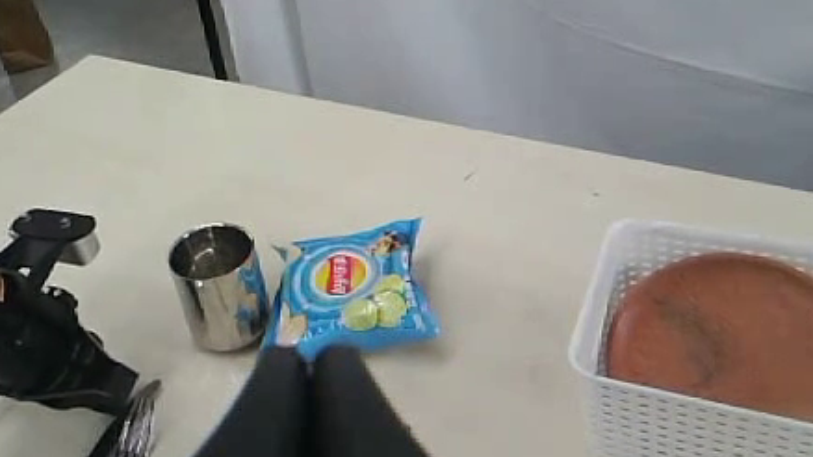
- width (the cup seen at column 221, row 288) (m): 0.07
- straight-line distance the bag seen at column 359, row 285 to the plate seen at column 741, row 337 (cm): 25
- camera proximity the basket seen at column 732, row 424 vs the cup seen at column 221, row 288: basket
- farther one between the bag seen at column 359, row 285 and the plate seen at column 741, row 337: bag
